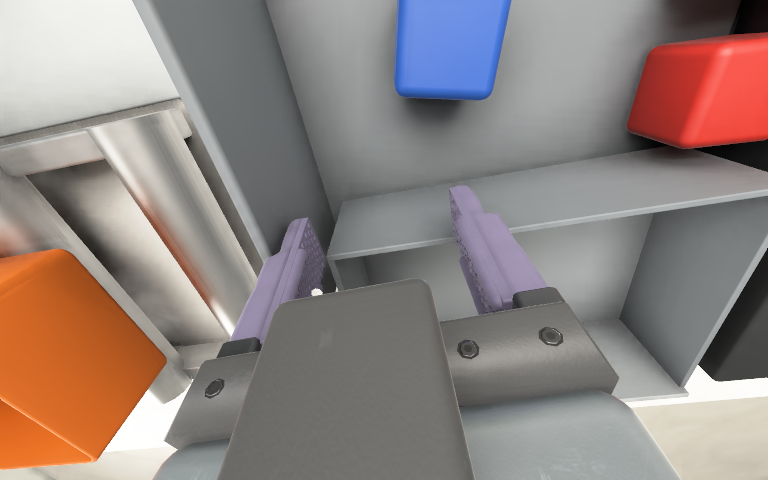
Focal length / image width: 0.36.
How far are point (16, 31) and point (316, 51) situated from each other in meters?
0.190

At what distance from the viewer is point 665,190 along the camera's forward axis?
15.9cm

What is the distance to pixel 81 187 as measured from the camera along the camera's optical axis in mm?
246

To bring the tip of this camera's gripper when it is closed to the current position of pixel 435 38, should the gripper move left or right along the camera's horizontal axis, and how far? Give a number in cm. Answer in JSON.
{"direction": "right", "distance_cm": 2.5}

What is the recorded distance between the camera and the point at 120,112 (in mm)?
215

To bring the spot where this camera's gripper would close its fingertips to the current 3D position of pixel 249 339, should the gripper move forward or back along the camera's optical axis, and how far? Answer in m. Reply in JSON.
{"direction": "back", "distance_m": 0.066}

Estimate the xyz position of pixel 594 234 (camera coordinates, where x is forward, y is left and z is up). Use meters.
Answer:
(0.240, -0.171, 0.004)

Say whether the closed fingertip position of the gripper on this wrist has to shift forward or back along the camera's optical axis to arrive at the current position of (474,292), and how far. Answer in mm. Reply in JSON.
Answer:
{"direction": "back", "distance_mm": 38}

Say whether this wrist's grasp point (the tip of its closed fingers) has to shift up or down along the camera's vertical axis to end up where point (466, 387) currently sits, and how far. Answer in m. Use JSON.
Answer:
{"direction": "down", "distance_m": 0.038}

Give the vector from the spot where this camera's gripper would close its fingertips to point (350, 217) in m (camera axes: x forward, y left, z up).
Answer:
(0.045, 0.022, 0.007)

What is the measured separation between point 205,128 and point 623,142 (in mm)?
263

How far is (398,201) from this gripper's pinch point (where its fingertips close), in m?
0.057

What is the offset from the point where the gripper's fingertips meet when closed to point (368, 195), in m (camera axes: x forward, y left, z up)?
(0.081, 0.012, 0.028)

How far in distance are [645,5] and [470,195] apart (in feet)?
0.550

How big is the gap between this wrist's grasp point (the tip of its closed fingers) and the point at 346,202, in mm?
77

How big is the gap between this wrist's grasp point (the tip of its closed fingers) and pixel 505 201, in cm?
8.0

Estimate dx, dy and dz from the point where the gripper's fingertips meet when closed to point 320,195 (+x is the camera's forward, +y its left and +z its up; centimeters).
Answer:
(6.5, 4.7, 2.5)

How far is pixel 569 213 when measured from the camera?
158mm

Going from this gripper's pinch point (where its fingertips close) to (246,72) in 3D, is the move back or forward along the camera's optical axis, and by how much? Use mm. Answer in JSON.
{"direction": "back", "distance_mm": 21}

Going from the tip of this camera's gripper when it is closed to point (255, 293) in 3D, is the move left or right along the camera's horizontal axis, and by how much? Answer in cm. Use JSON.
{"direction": "left", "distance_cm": 4.8}
